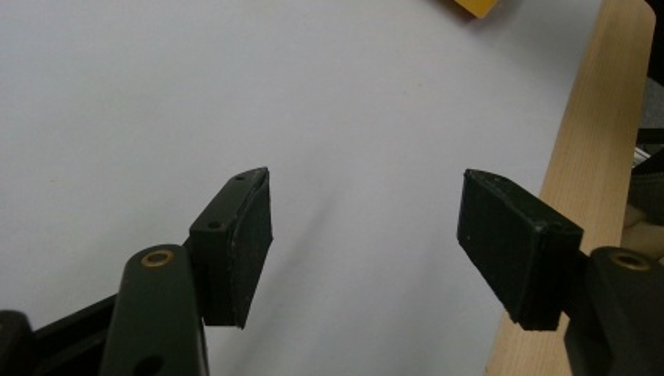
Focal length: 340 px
[INFO] range to the surface at [33, 93]: 17 centimetres
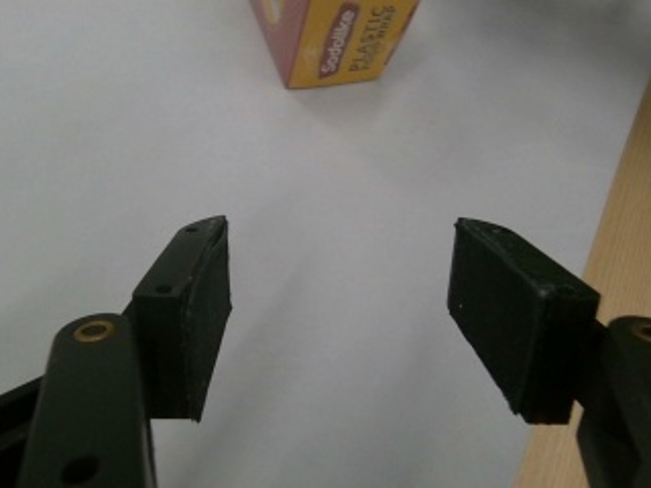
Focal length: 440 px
[INFO] range to the surface at [257, 222]: 18 centimetres
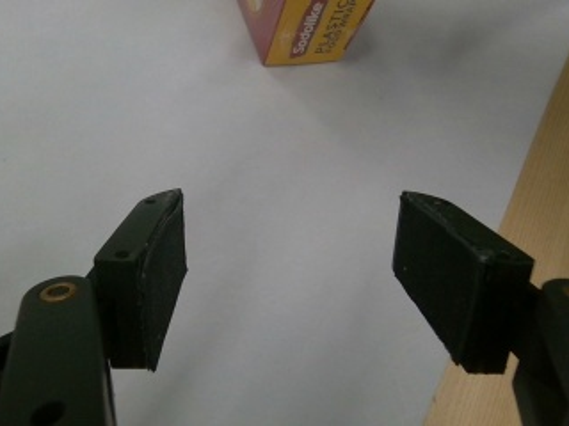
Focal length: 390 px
[INFO] range to the surface at [335, 29]: 21 centimetres
